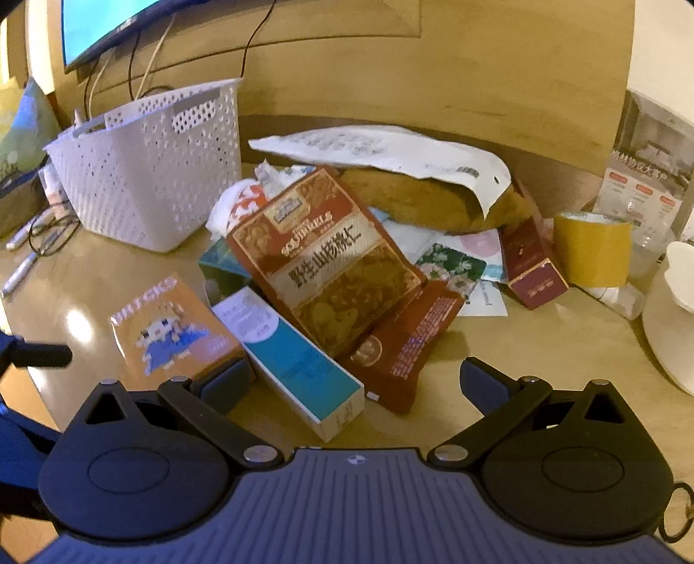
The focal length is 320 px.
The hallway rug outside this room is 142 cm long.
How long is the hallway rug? 142 cm
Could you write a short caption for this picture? A robot gripper faces a pile of snack packets and small boxes on a cluttered wooden table.
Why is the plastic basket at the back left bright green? It's actually white.
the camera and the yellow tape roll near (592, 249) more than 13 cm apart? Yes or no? yes
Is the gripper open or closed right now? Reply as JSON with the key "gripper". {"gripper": "open"}
